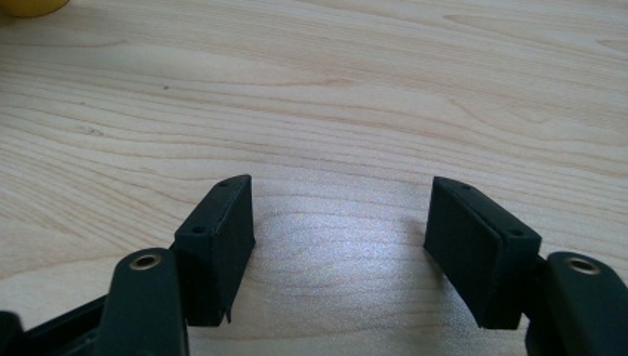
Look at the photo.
the surface at (x=319, y=168) depth value: 12.2cm
the surface at (x=350, y=289) z distance from camera: 9.9cm
estimated 3D distance, the surface at (x=350, y=289) to the surface at (x=568, y=101): 12.9cm
sensor-to-surface at (x=65, y=284) distance: 9.9cm
depth difference (the surface at (x=588, y=30) farther than the surface at (x=568, y=101)): 2.6cm
the surface at (x=588, y=30) to the surface at (x=65, y=284) dist: 25.5cm
the surface at (x=347, y=200) ↔ the surface at (x=19, y=166) distance: 12.4cm
